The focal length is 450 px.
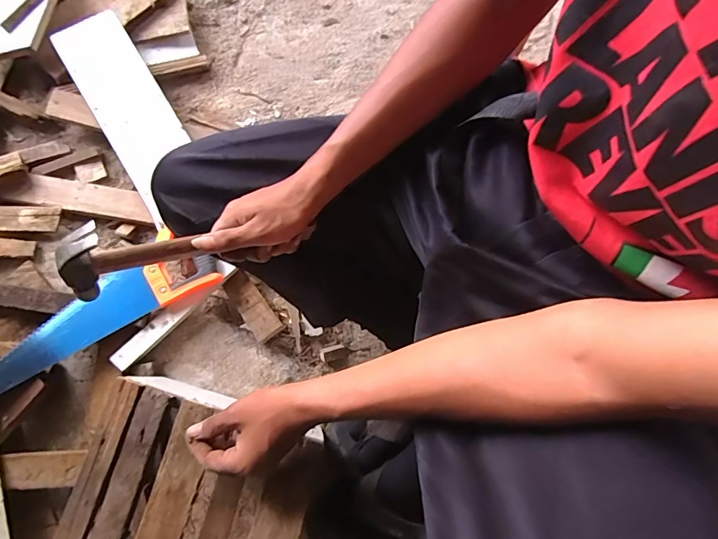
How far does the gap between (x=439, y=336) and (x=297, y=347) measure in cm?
37.0

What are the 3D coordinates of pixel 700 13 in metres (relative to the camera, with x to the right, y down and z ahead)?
(0.148, -0.112, 0.213)

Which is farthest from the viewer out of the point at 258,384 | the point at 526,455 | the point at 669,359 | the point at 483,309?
the point at 258,384

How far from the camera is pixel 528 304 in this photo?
381 mm

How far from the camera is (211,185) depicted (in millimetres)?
489

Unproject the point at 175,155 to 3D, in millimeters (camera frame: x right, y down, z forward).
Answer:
(-219, -135, 508)

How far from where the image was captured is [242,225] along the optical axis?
430mm

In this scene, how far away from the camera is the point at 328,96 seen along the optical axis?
2.739 ft

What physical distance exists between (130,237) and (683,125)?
73.1cm

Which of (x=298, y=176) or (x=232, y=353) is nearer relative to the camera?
(x=298, y=176)

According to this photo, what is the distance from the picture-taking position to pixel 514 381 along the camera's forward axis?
33.0 cm

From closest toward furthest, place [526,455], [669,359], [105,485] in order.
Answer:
[669,359] → [526,455] → [105,485]

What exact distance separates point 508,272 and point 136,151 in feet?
2.072

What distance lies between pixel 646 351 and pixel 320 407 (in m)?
0.252

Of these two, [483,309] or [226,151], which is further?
[226,151]

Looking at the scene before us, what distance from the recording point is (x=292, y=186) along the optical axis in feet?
1.444

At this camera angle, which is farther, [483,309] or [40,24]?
[40,24]

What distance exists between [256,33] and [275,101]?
0.530ft

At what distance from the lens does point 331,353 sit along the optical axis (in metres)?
0.716

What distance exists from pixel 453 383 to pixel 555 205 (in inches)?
6.03

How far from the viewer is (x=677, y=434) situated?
308 millimetres

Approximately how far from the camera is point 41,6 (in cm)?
70.5

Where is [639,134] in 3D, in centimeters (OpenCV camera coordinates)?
(15.5, -7.6, 26.9)
